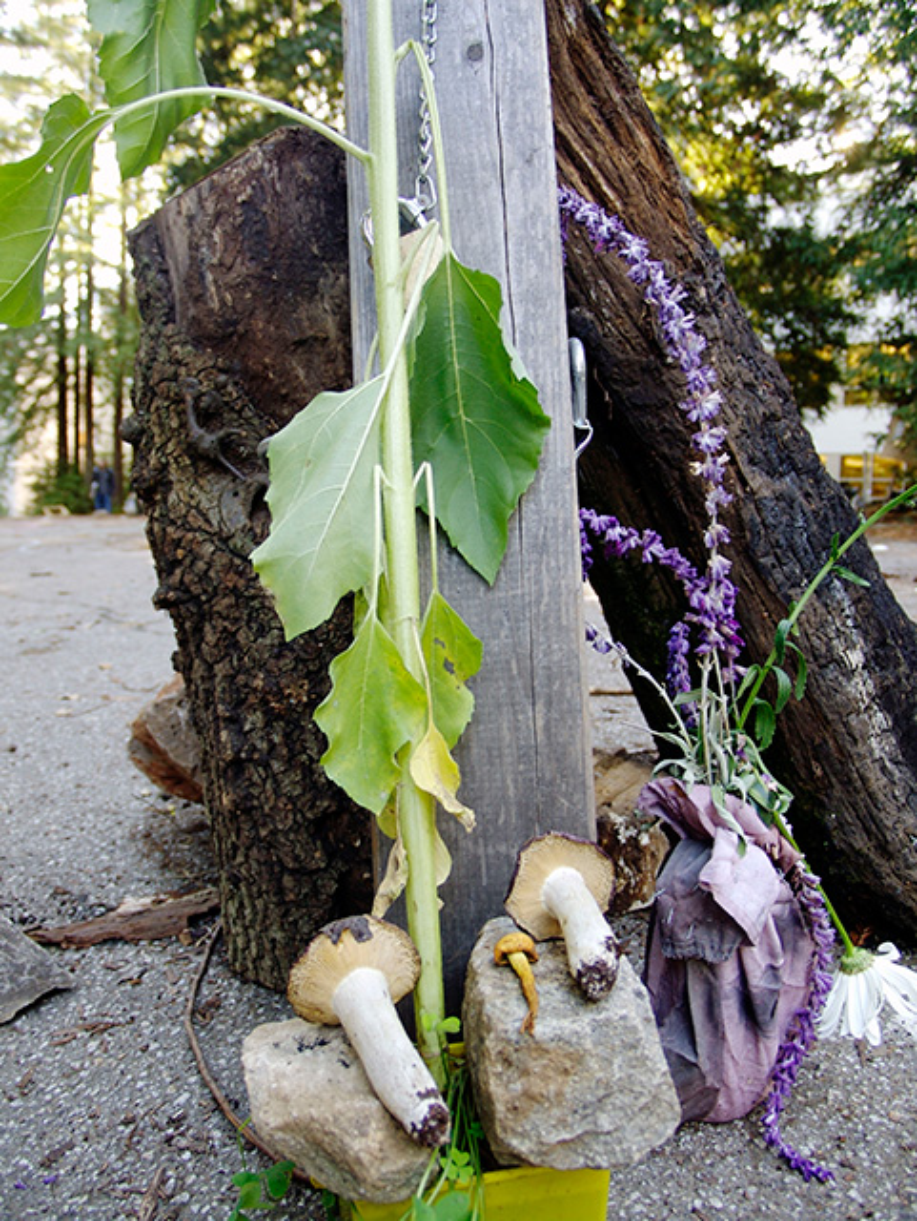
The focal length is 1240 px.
Which one is more distant from the lens: the purple cloth bundle at (723, 952) or the rough rock at (565, 1065)?
Options: the rough rock | the purple cloth bundle
Answer:
the purple cloth bundle
How much is the width of the purple cloth bundle at (723, 952)?
Options: 5.0 cm | 10.5 cm | 2.3 cm | 1.1 cm
Answer:
10.5 cm
how long is the white mushroom at (370, 1017) actually, not in the image
Options: 25.0 cm | 13.1 cm | 3.6 cm | 6.9 cm
Answer:
13.1 cm
how wide is the mushroom cap at (346, 958), more than 16 cm?
Options: Yes | No
Answer:
No
What would you say the width of the white mushroom at (370, 1017) is?
Options: 10.3 cm | 6.1 cm
Answer:
6.1 cm
